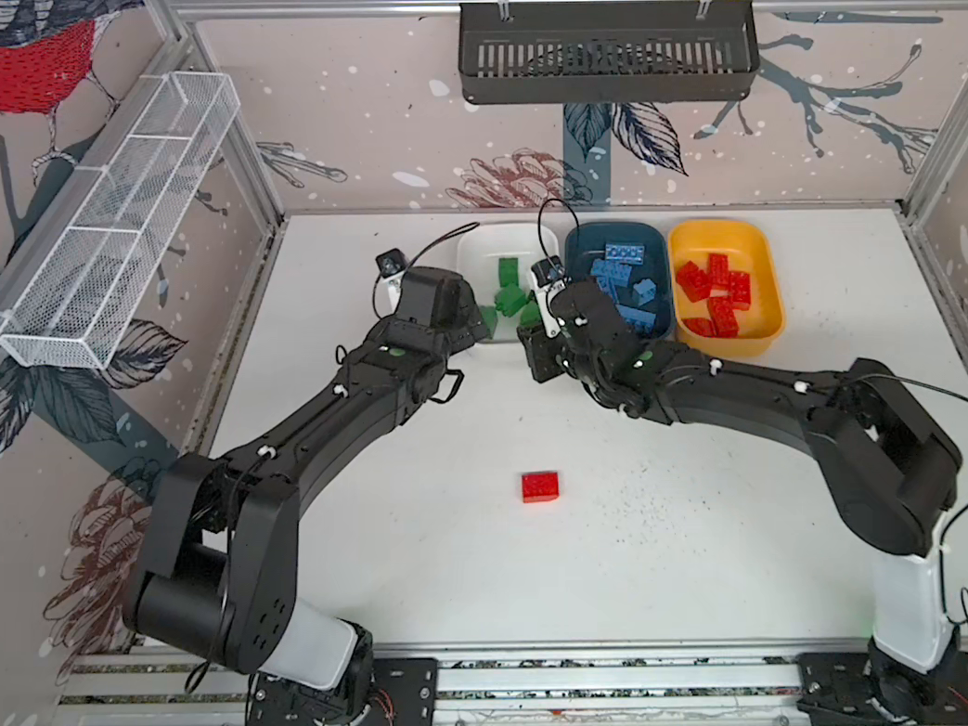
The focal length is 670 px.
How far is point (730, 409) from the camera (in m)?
0.603
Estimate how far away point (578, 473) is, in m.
0.911
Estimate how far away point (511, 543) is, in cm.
85.9
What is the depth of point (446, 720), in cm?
73.6
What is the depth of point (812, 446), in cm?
51.4
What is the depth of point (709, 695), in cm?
75.7
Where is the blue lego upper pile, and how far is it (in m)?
(635, 254), 1.152 m
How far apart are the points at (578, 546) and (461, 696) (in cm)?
21.0
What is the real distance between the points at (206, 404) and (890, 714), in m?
0.994
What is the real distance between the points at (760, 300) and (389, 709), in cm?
75.8
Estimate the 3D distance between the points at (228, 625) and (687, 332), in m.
0.701
